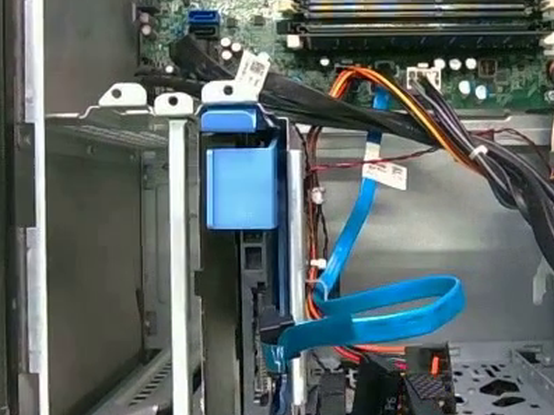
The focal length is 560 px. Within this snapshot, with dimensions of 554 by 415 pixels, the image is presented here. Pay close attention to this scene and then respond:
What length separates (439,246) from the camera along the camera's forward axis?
0.331 meters

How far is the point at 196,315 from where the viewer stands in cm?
19.2

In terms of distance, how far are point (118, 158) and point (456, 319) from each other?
0.216m

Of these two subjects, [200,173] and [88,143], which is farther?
[88,143]

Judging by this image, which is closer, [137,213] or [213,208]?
[213,208]

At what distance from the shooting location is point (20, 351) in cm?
17.8

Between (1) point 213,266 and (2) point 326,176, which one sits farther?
(2) point 326,176

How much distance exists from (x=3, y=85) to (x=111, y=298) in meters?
0.141

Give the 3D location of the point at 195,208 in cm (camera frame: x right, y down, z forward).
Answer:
(-2.7, 0.0, 19.2)

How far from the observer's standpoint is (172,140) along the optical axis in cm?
18.6

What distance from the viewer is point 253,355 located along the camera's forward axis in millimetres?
188

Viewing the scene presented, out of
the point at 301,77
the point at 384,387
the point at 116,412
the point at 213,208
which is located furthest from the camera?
the point at 301,77

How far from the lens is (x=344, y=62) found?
29.4 centimetres

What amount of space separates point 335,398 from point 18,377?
99mm

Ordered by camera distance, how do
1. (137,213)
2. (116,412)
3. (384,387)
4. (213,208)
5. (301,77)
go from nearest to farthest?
1. (384,387)
2. (213,208)
3. (116,412)
4. (301,77)
5. (137,213)

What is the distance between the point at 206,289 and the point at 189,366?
2.6 cm

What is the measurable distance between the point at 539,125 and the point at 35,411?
28.7 centimetres

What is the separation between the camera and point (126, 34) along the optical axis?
0.298m

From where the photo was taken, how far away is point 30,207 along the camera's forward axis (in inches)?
6.99

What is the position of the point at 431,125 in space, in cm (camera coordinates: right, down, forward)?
(7.4, -3.9, 25.8)

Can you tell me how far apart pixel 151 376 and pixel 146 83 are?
0.143m

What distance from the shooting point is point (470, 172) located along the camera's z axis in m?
0.328

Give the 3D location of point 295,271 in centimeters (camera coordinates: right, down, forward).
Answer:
(0.7, 2.2, 19.2)
